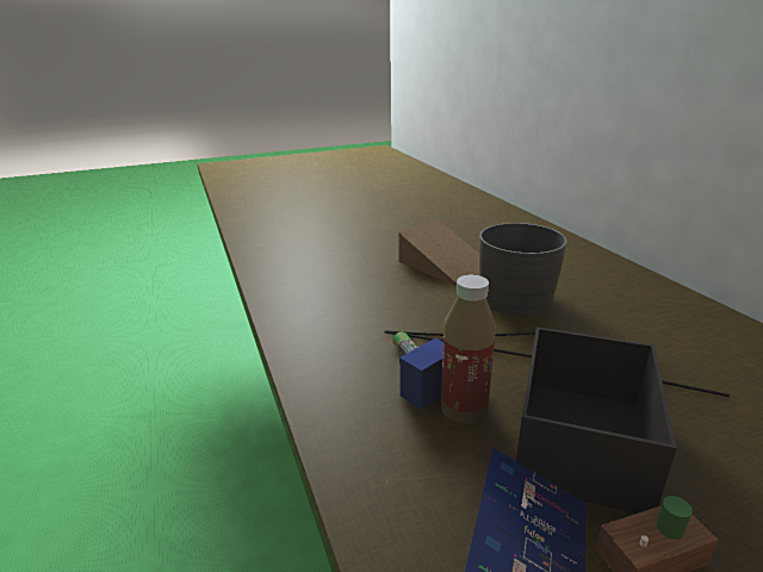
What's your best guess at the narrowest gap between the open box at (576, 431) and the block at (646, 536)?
0.8 cm.

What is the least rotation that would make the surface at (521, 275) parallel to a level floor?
86 deg.

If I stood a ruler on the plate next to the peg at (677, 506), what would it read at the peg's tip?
2.4 cm.

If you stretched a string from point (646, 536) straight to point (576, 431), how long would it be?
8.5 cm.

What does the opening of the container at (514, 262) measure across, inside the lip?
11.5 cm.

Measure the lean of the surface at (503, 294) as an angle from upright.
6 deg.

